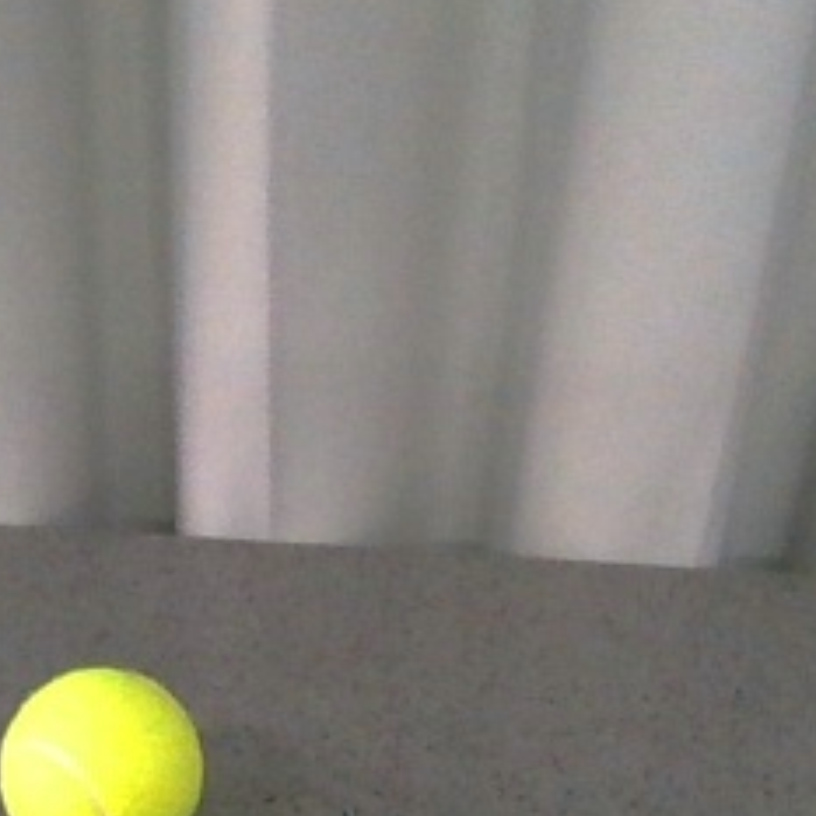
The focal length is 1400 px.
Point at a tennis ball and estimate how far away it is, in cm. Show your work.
Pixel: (103, 751)
Edges: (1, 772), (201, 772)
Size in the image = 201 - 1 = 200 px
Actual size ≈ 6.6 cm
Distance = focal length × actual size / size in the image = 1400 × 6.6 / 200 = 46.2 cm
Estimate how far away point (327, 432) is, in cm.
64.0
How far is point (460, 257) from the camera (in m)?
0.61
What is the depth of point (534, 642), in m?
0.60
